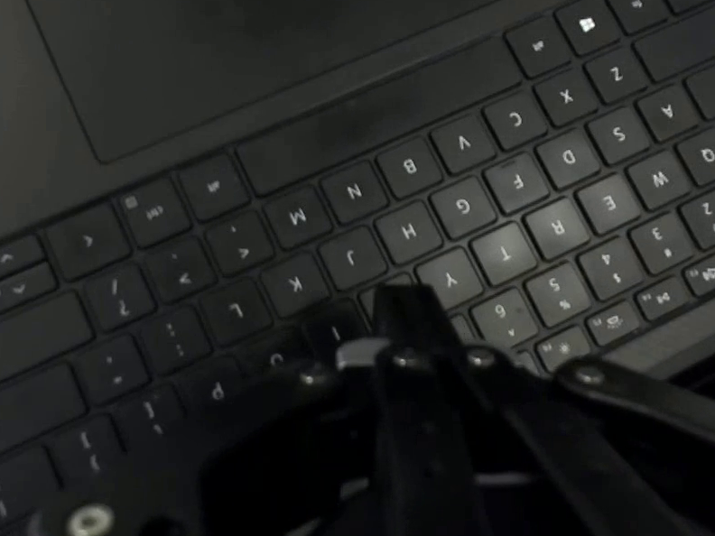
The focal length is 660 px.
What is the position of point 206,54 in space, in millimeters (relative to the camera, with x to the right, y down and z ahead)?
(-46, -66, 198)

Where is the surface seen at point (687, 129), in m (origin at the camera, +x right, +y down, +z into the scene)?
(0.105, -0.045, 0.225)

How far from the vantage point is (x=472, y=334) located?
0.200 meters

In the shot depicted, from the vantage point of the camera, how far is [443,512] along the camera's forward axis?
0.081m

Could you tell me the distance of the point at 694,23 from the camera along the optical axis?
231 mm

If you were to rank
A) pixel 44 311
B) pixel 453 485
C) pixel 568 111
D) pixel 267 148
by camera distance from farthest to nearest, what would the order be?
1. pixel 568 111
2. pixel 267 148
3. pixel 44 311
4. pixel 453 485

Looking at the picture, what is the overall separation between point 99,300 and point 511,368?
0.373 ft

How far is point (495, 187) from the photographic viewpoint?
209 millimetres

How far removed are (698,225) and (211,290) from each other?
152mm

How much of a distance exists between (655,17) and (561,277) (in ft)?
0.310

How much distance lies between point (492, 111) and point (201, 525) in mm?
163

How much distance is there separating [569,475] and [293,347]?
0.350ft

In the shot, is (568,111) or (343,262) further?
(568,111)

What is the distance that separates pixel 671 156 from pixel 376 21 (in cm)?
10.2

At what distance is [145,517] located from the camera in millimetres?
85

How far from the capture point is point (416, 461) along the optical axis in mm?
93

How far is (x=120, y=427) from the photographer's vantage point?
0.575 ft

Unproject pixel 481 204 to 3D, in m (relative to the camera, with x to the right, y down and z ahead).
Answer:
(0.037, -0.019, 0.207)

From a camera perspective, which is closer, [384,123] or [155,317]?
[155,317]

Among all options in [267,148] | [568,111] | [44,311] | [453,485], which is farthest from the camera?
[568,111]

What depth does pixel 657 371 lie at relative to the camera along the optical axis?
0.689 feet

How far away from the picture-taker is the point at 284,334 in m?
0.189

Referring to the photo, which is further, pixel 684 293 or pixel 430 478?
pixel 684 293
